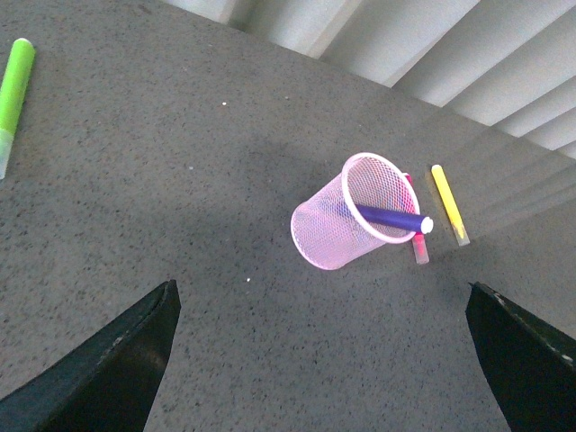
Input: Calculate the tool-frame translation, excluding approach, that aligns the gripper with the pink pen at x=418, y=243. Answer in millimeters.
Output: right by 160 mm; down by 185 mm
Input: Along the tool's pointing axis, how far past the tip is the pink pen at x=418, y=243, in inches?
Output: 12.0 in
